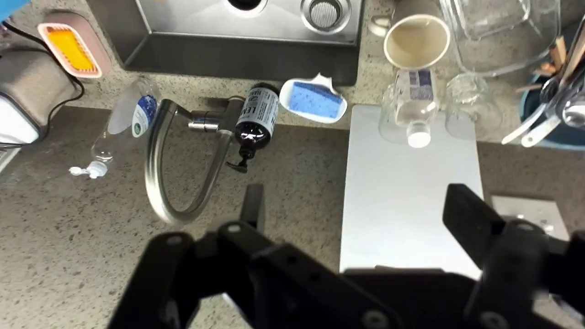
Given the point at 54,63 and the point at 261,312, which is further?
the point at 54,63

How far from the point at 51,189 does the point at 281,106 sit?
0.531m

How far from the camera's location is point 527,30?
1.866 ft

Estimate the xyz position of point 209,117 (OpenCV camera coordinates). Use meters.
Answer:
(-0.196, -0.111, 0.764)

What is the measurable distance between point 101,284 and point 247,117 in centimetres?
39.7

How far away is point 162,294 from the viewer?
85 mm

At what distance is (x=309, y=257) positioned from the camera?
94mm

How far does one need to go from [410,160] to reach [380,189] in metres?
0.103

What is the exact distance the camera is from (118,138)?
0.724 meters

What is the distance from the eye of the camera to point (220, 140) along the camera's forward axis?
66.7 cm

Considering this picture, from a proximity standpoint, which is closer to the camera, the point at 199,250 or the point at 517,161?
the point at 199,250

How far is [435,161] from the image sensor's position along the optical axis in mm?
688

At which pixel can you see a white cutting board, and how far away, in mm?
[406,192], 644 mm

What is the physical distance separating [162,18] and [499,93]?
776 millimetres

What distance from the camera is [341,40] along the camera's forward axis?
31.01 inches

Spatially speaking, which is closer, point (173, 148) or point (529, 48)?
point (529, 48)

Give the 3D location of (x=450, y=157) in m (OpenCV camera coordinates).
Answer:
(0.320, -0.017, 0.692)

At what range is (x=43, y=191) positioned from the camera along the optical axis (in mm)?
724
